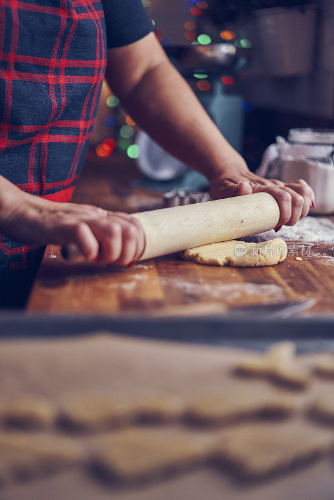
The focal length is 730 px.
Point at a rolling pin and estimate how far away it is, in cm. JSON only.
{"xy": [201, 224], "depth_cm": 110.9}
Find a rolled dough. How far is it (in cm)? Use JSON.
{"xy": [239, 253], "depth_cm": 112.2}
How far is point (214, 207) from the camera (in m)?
1.142
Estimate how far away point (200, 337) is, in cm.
84.9
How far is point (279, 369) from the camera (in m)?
0.834
